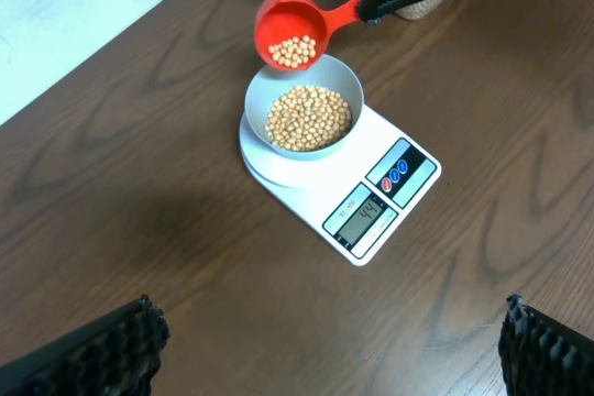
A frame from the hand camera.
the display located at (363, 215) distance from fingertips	29.8 centimeters
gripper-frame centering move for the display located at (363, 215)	Right 3.2 centimeters, down 11.7 centimeters
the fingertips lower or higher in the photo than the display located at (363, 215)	Lower
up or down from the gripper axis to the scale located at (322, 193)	Down
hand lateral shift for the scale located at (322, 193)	Left 1.2 centimeters
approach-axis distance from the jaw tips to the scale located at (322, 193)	28.7 centimeters
